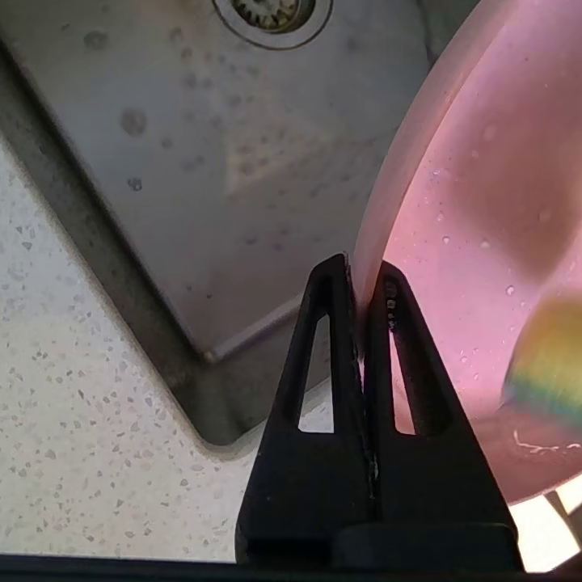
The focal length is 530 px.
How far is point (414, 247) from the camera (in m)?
0.141
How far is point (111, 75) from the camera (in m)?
0.463
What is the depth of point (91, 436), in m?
0.242
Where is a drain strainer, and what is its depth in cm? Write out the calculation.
Location: (277, 25)
Endpoints: (225, 25), (324, 25)
Size in pixels = 324 − 225 = 99 px
Actual size ≈ 9.7 cm
Depth = focal length × actual size / size in pixels = 530 × 9.7 / 99 = 51.9 cm
